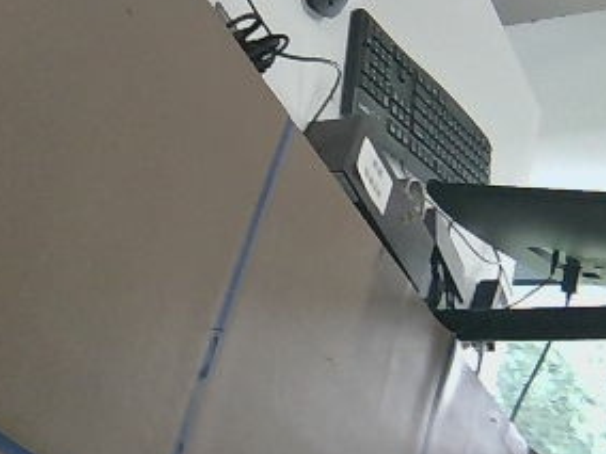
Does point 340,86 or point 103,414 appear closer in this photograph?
point 103,414

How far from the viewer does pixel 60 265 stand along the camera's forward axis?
621mm

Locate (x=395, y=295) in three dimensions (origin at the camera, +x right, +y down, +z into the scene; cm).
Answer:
(9.0, 6.7, 98.9)

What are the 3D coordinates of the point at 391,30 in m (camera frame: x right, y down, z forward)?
(0.109, -0.246, 1.268)

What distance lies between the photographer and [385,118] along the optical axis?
1.202 metres

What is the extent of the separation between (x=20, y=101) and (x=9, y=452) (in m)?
0.217

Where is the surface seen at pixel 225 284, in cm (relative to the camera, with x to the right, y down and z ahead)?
(-6.0, 4.4, 76.1)

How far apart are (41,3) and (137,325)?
0.225 meters

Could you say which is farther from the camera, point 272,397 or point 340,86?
point 340,86

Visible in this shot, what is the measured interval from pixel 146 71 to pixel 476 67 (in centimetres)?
86.2

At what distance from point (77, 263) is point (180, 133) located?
0.151 m

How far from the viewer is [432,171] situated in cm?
128.4

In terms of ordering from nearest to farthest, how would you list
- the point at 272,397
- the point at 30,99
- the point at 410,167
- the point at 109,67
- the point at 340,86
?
the point at 30,99
the point at 109,67
the point at 272,397
the point at 340,86
the point at 410,167

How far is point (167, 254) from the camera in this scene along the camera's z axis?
0.710 meters

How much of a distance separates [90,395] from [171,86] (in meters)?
0.243

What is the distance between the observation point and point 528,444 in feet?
3.996

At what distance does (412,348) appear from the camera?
100.5 cm

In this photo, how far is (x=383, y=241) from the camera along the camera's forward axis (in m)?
1.002

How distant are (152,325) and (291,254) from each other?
0.613 feet

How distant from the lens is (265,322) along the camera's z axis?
2.628ft

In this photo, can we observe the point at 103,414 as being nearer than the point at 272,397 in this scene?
Yes

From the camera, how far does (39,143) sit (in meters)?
0.619

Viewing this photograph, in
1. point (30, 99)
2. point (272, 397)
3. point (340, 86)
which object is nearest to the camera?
point (30, 99)
